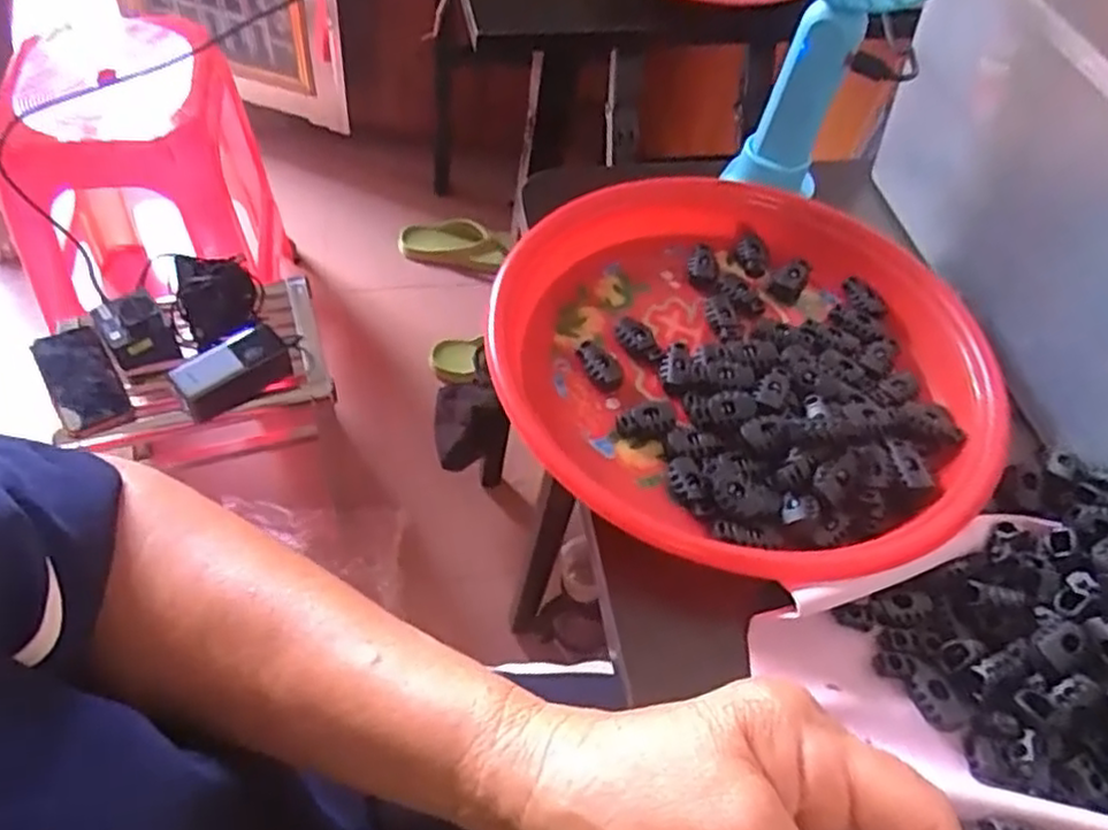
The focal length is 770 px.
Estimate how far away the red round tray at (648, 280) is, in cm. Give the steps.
Opposite edges: (491, 378), (1004, 378)
Physical size ≈ 24.9 cm
Size in pixels = 1004 - 491 = 513 px
Distance from the camera = focal length × physical size / size in pixels = 770 × 24.9 / 513 = 37.4 cm
